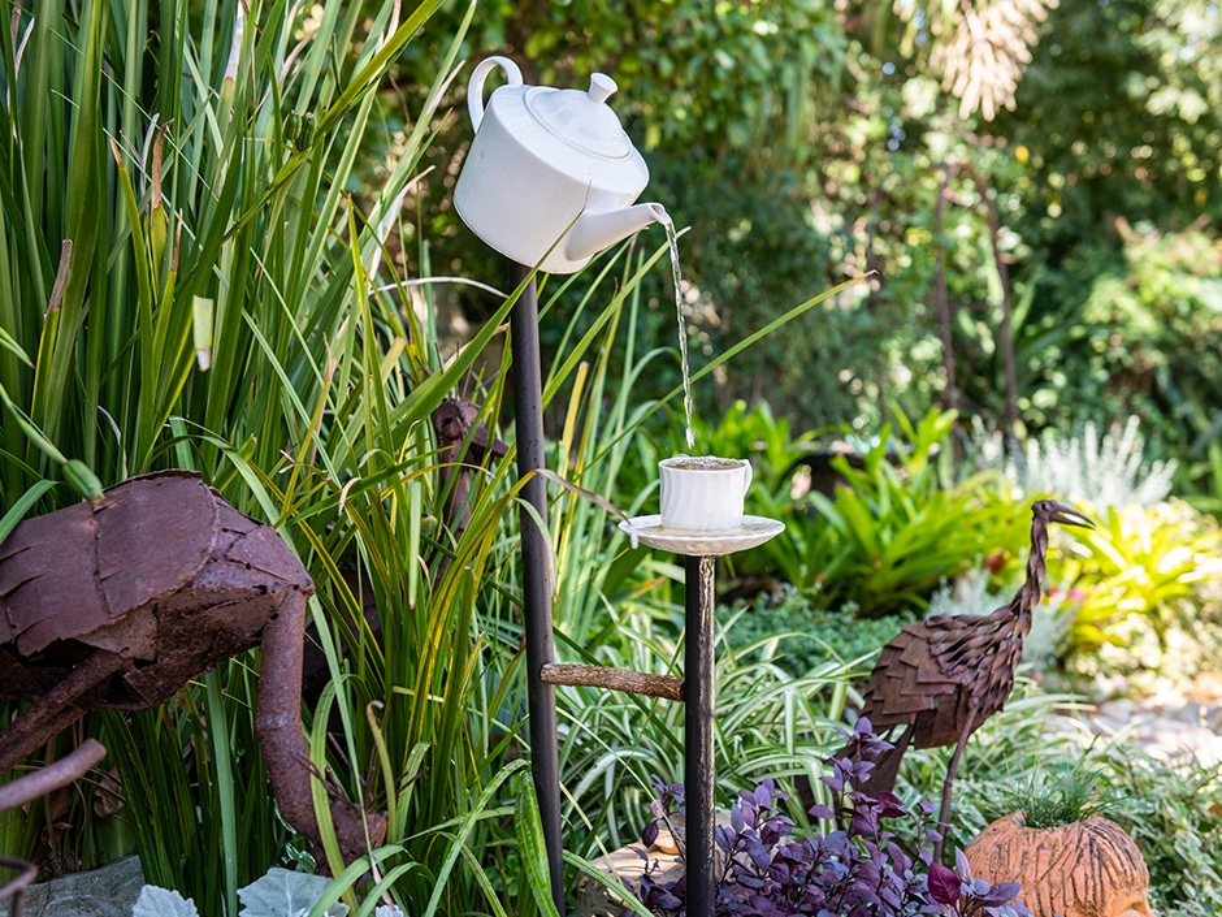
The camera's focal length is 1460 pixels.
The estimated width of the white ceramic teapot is 0.2 meters.
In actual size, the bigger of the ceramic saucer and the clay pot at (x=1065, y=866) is the clay pot.
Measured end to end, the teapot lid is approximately 0.1 meters.
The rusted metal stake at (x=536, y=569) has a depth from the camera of 1.4 meters.
